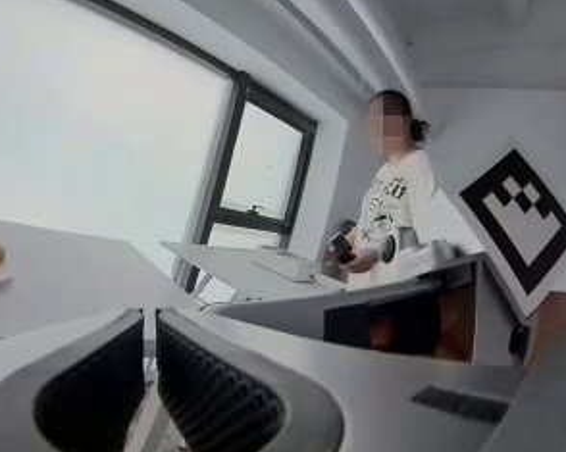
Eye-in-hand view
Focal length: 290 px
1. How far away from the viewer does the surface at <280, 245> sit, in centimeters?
238.4
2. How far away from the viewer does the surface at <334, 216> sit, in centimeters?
231.2
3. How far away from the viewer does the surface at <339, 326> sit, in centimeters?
12.6
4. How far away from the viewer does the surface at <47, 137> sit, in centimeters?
87.4
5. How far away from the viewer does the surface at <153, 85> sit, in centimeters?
120.9
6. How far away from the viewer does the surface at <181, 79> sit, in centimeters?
133.4
